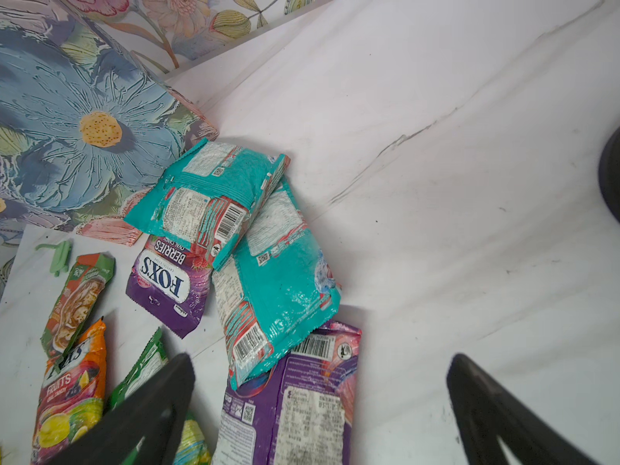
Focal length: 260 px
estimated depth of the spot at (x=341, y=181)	10 in
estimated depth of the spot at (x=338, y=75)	12 in
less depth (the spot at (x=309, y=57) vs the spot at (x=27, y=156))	The spot at (x=27, y=156)
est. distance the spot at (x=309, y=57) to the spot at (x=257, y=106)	4 in
